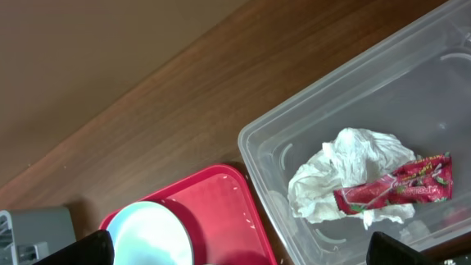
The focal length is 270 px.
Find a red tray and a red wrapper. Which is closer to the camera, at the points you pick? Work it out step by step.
Red tray: pixel (208, 200), depth: about 41.8 cm
Red wrapper: pixel (419, 182), depth: about 29.4 cm
Compare the depths: 29.4 < 41.8
Closer: red wrapper
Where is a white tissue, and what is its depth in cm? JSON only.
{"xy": [365, 153], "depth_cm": 32.0}
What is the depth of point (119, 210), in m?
0.47
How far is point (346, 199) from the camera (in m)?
0.29
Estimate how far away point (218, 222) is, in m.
0.41
